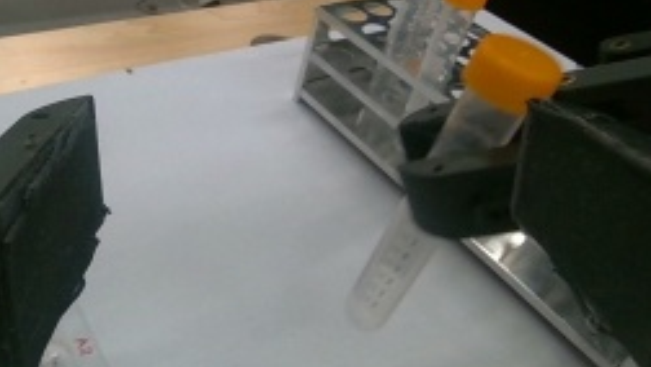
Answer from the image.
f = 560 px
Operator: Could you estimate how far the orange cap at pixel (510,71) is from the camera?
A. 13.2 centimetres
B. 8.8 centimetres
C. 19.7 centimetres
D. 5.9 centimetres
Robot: A.
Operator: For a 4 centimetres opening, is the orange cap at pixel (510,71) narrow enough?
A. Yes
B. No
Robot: A.
